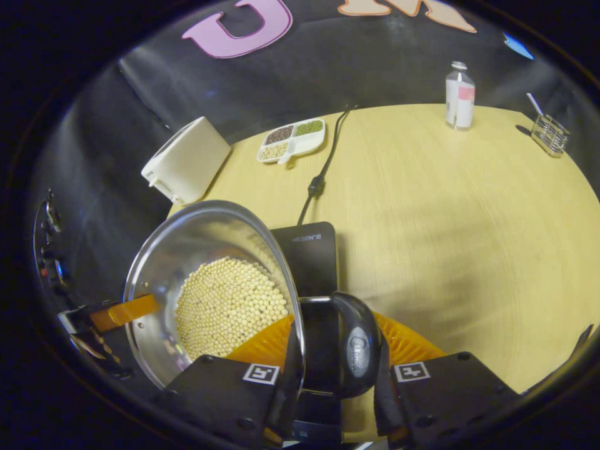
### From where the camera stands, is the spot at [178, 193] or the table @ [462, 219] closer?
table @ [462, 219]

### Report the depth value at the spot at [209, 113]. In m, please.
0.471

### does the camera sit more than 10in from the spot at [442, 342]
No.

